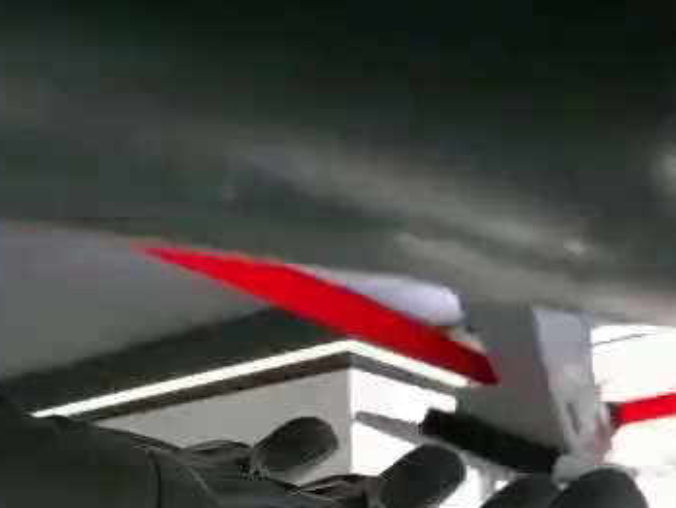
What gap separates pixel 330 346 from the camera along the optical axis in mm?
2783

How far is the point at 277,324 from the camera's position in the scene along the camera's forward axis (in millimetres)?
2920

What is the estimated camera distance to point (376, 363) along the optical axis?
2.66m

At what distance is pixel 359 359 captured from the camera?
2697 mm

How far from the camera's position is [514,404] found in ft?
3.48
